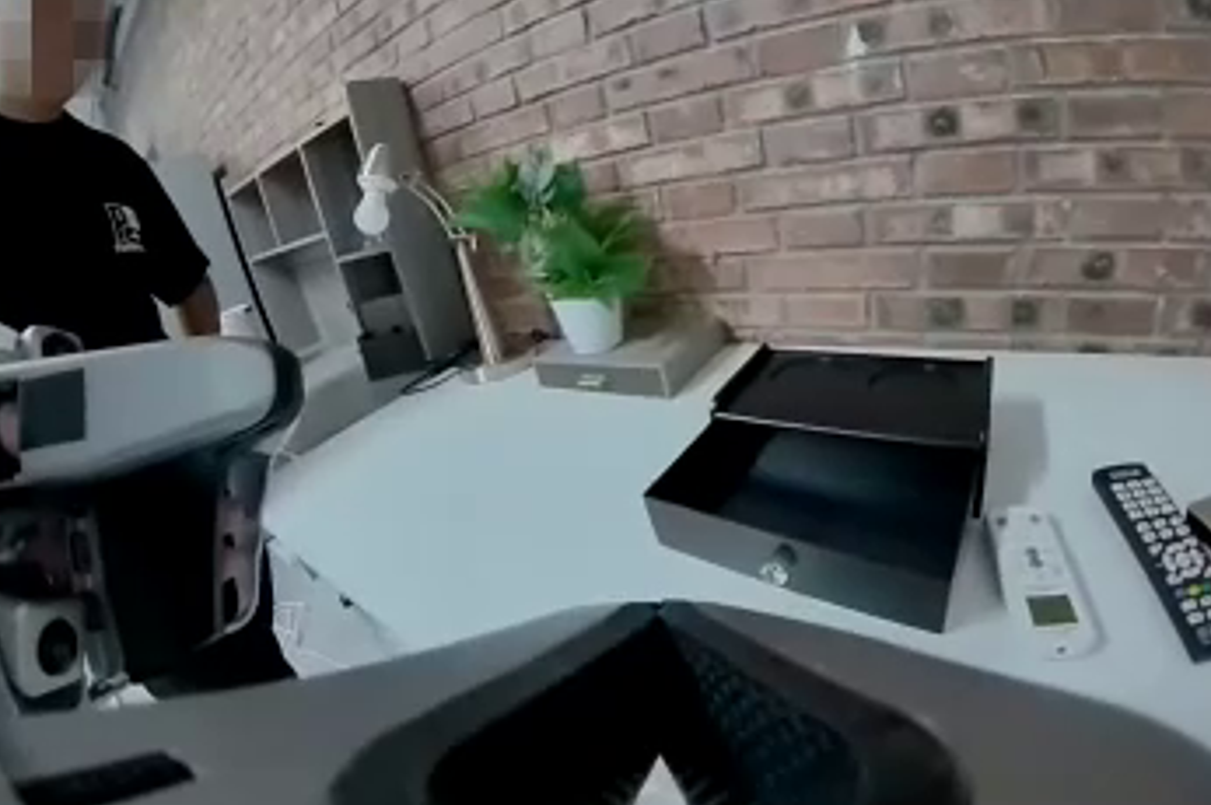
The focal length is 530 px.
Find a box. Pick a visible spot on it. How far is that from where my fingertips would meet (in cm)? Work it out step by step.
Where the fingertips would meet: pixel (625, 599), depth ≈ 10.7 cm
Box: pixel (834, 474), depth ≈ 45.2 cm
Ahead = object depth − fingertip depth = 45.2 − 10.7 = 34.5 cm
Right of the fingertips ≈ 16.3 cm
Down from the fingertips ≈ 5.7 cm
Total distance = √(ahead² + right² + down²) = √(34.5² + 16.3² + 5.7²) = 38.6 cm
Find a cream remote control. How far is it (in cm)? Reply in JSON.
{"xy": [1044, 600], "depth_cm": 28.7}
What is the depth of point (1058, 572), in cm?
29.5
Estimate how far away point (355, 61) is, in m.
1.032
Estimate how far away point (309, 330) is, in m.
1.593
